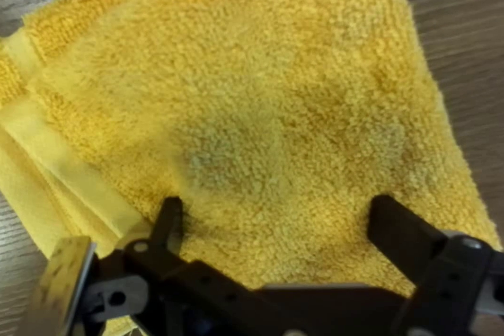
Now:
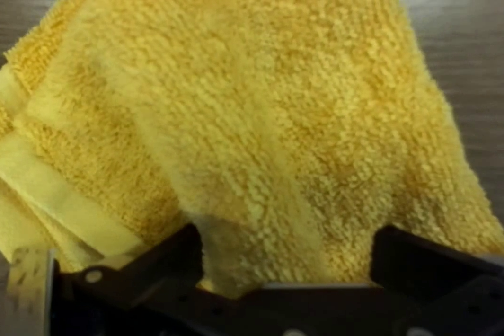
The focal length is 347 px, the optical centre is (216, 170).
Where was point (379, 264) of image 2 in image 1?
moved
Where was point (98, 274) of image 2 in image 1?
on the gripper
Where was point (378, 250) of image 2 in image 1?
moved
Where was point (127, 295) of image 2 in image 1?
on the gripper
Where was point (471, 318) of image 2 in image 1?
on the gripper
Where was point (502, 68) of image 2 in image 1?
out of view
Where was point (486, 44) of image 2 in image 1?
out of view
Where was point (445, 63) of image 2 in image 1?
out of view
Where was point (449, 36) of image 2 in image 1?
out of view
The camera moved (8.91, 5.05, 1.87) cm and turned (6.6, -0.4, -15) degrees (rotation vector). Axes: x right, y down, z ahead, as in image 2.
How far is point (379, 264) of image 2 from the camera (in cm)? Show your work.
In image 1: it moved, so can't triangulate
Depth by eye ~ 12.8 cm
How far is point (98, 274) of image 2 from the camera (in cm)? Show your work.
In image 1: it moves with the camera, so can't triangulate
Depth by eye ~ 10.0 cm
